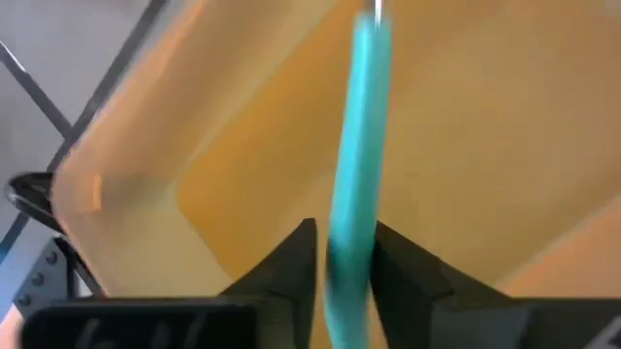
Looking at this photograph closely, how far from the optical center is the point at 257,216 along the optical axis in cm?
18.4

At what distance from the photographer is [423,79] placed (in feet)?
0.515

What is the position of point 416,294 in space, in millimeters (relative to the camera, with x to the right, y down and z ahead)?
(21, 24, 64)

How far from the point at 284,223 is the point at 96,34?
202 mm

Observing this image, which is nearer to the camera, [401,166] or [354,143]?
[354,143]

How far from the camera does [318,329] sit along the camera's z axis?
0.552ft

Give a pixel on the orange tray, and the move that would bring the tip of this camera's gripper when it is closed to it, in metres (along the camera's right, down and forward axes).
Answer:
[485, 145], offset (0.071, -0.034, 0.038)

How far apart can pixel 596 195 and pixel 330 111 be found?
0.124 m

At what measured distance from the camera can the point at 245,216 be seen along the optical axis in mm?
186

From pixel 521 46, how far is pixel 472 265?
0.340ft

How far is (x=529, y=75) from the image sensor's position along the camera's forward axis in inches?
5.60

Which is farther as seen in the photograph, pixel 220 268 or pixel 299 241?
pixel 220 268

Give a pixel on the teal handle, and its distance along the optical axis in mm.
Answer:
(348,233), 86 mm

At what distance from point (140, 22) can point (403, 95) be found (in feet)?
0.611

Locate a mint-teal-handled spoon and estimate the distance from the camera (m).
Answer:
(356, 165), 0.087 m

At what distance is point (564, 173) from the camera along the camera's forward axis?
0.443ft

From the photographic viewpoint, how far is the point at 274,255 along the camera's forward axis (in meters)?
0.076

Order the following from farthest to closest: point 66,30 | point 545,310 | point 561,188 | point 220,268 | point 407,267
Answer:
point 66,30 → point 220,268 → point 561,188 → point 407,267 → point 545,310

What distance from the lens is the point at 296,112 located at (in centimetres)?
17.6

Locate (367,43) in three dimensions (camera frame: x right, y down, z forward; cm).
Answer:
(1.6, -3.9, 9.1)
